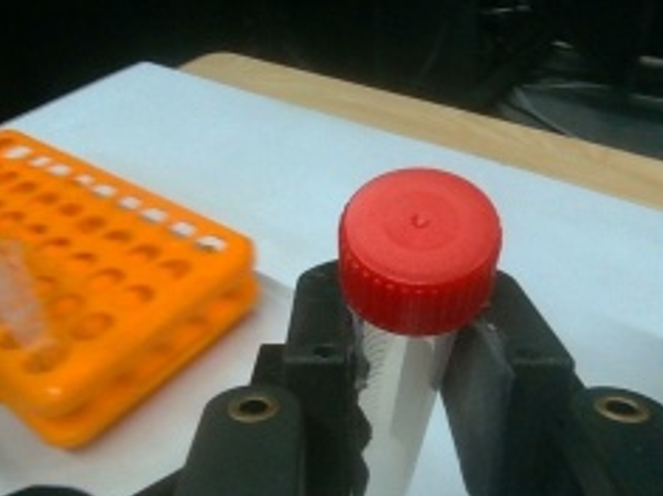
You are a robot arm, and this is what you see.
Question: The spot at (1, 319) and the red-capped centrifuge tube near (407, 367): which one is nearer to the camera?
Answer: The red-capped centrifuge tube near (407, 367).

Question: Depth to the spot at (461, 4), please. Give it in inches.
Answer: 58.4 inches.

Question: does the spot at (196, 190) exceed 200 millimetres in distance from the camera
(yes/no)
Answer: Yes.

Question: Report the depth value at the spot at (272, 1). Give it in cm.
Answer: 163.8 centimetres.

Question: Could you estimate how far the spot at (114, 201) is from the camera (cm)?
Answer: 34.3 centimetres.

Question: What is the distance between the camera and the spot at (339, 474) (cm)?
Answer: 7.5 centimetres.

